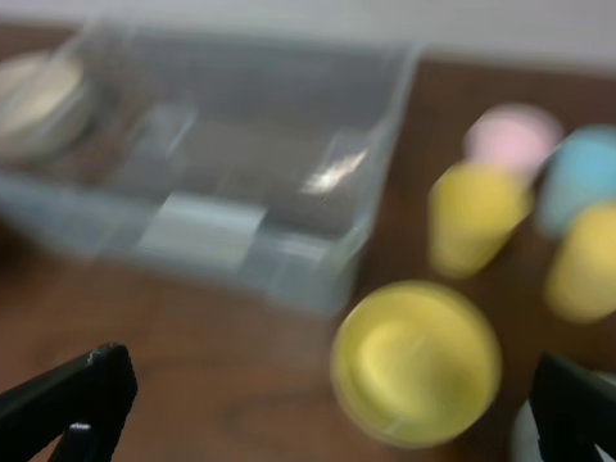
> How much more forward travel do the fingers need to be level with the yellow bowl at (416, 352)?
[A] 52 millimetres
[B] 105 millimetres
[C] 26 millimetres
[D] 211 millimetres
[D] 211 millimetres
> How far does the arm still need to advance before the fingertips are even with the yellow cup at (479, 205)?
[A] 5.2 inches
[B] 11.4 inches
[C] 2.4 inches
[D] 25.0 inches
[B] 11.4 inches
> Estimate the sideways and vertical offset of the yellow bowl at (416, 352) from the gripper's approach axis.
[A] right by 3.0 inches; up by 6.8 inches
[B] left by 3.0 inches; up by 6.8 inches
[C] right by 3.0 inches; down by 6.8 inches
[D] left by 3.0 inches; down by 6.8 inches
[C] right by 3.0 inches; down by 6.8 inches
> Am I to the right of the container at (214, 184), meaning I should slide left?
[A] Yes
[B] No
[A] Yes
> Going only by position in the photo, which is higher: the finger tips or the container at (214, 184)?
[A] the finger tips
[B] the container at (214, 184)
[B] the container at (214, 184)
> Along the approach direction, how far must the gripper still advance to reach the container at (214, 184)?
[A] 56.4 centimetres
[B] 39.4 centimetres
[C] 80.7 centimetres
[B] 39.4 centimetres
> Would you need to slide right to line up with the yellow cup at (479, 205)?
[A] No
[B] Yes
[B] Yes
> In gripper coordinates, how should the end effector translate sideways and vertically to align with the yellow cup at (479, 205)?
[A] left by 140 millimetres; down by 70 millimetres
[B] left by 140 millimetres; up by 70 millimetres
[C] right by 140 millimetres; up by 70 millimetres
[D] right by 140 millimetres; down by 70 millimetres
[D] right by 140 millimetres; down by 70 millimetres
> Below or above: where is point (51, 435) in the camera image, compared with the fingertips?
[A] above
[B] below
[B] below
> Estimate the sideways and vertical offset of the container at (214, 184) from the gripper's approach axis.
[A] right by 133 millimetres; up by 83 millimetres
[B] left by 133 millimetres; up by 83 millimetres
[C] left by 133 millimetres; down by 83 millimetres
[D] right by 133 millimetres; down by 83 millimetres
[C] left by 133 millimetres; down by 83 millimetres
